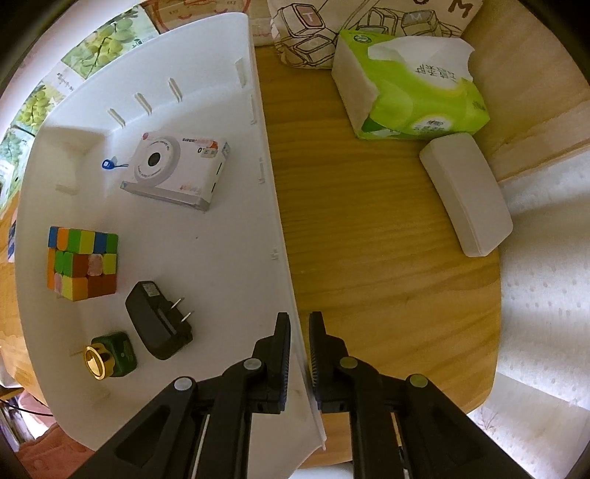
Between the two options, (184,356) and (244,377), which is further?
(184,356)

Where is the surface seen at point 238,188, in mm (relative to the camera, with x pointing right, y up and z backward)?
(-47, 56, -167)

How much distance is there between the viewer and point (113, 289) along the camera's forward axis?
157 millimetres

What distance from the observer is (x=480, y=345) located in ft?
0.561

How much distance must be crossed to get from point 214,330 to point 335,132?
0.193 m

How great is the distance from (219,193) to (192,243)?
4.5cm

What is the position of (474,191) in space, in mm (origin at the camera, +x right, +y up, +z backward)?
(153, 61, -149)

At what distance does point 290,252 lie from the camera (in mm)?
169

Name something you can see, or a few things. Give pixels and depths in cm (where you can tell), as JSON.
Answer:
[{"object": "black charger", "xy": [159, 324], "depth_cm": 13.7}, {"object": "white oblong case", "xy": [467, 193], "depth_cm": 14.9}, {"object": "green tissue pack", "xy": [409, 85], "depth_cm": 11.3}, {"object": "colour cube", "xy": [83, 264]}, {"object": "white bin", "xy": [221, 258], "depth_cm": 16.5}]

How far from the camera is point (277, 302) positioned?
164mm

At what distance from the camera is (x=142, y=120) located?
0.166 meters

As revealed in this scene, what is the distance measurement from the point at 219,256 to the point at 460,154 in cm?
22.5

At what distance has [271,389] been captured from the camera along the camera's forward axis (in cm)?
7.0

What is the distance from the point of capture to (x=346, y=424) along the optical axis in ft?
0.541

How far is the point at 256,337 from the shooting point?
0.164 m

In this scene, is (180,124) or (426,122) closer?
(426,122)

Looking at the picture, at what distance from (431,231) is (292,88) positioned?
18.8cm
